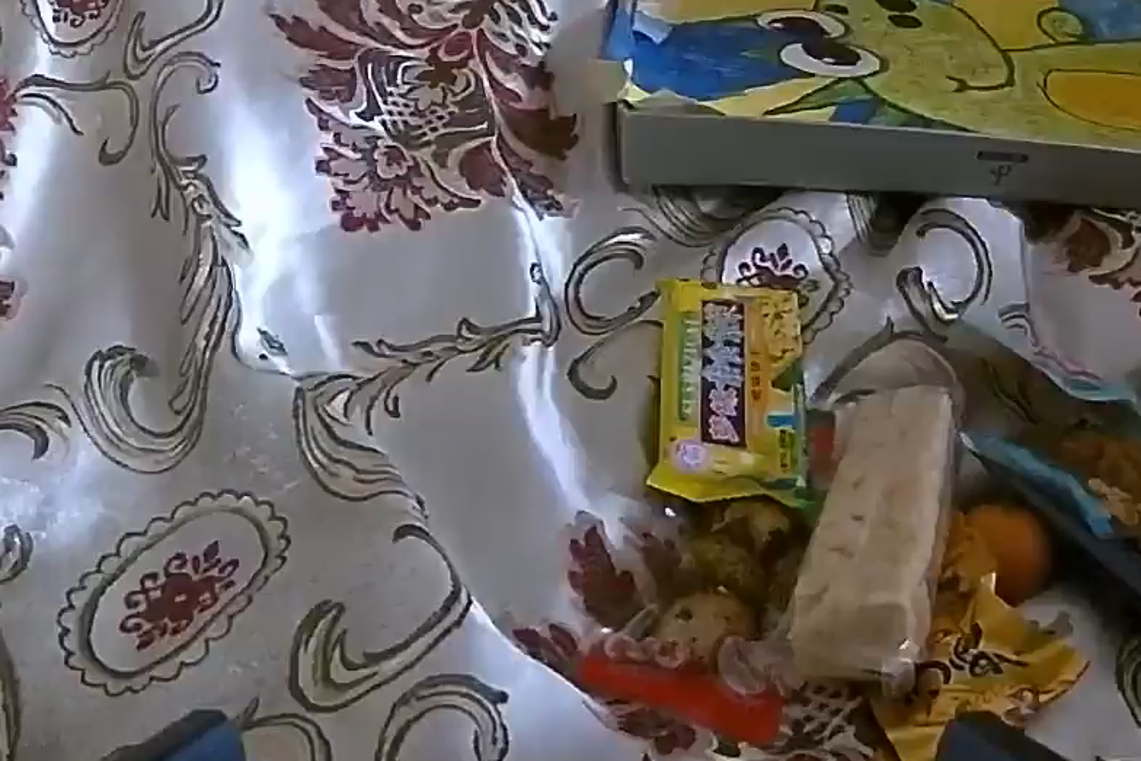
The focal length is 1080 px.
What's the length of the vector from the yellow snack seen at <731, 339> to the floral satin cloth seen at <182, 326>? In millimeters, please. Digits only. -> 199
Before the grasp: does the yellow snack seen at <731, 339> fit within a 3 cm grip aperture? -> no
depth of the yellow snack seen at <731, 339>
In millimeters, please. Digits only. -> 396
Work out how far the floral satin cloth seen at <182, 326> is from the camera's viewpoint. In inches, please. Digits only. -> 14.1
